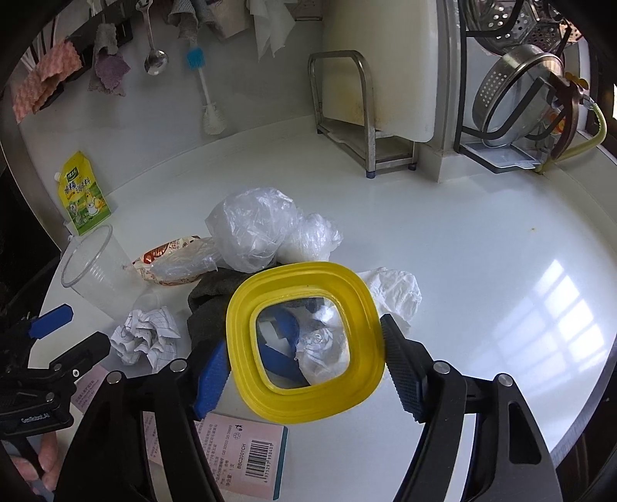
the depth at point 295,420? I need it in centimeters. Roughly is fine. 9 cm or so.
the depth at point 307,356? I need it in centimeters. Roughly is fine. 14 cm or so.
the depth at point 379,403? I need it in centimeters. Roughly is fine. 13 cm or so.
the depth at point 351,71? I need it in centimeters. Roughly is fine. 22 cm or so.
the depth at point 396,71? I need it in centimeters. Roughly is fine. 16 cm or so.
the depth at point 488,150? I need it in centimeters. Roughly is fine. 22 cm or so.
